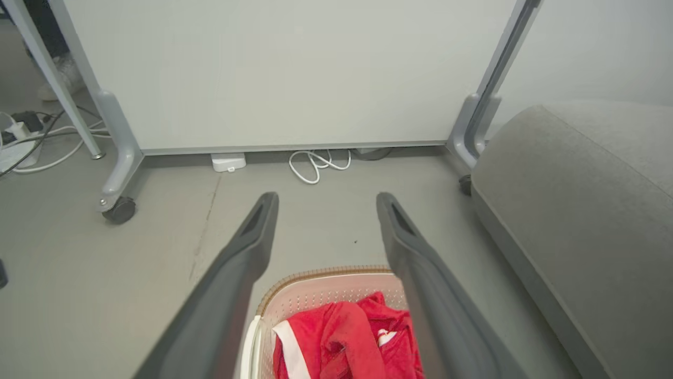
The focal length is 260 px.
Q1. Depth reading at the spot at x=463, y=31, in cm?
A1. 61.0

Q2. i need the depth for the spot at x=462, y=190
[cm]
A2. 77.5

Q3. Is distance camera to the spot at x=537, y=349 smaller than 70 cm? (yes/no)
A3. Yes

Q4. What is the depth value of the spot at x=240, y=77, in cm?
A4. 59.4

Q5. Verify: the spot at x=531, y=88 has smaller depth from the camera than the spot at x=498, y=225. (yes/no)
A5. No

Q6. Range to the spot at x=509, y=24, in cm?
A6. 61.5

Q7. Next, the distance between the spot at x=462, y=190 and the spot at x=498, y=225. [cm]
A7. 24.2

